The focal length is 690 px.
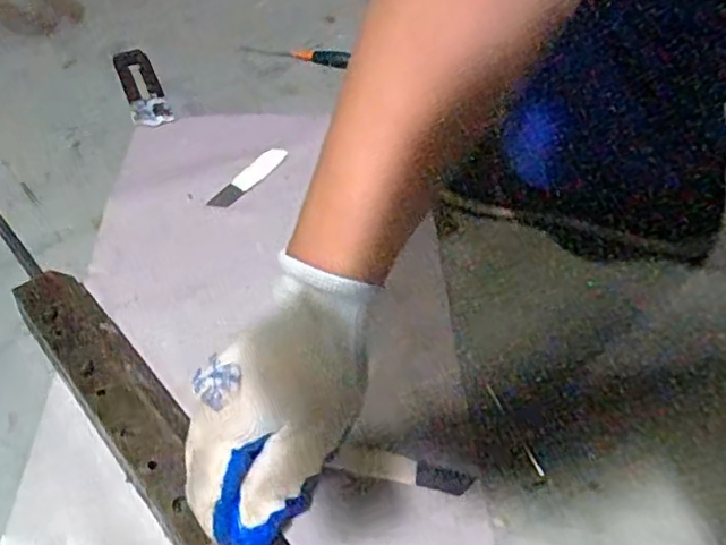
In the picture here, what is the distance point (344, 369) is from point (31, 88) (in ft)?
1.895

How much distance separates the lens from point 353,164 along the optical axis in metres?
0.359

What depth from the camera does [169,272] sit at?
0.575 meters

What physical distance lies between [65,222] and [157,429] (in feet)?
0.854

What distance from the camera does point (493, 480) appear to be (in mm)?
478

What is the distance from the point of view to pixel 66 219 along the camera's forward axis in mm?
598

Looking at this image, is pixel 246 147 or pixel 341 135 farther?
pixel 246 147

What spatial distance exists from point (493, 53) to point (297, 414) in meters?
0.199

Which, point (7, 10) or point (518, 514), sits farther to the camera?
point (7, 10)

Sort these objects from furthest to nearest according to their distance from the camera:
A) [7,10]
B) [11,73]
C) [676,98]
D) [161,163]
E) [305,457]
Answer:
[7,10] > [11,73] > [161,163] > [676,98] > [305,457]

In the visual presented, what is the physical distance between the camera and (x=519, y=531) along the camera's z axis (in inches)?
18.01

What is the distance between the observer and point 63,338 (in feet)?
1.538

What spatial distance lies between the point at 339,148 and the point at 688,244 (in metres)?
0.357

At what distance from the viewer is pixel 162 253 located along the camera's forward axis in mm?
587

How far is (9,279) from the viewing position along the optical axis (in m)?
0.542

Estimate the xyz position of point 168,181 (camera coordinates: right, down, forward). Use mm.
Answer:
(-187, -87, 637)

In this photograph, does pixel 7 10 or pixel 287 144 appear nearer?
pixel 287 144

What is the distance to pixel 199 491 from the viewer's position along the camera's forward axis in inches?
13.54

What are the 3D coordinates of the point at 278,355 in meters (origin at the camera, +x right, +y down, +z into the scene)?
(-0.043, 0.041, 0.347)

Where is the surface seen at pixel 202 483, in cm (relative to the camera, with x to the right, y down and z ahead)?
(-8.0, 10.3, 34.3)

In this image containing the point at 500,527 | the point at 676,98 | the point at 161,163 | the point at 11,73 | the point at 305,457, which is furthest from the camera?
the point at 11,73

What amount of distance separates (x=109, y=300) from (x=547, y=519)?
34.7 cm

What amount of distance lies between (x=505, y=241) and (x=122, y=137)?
1.290ft
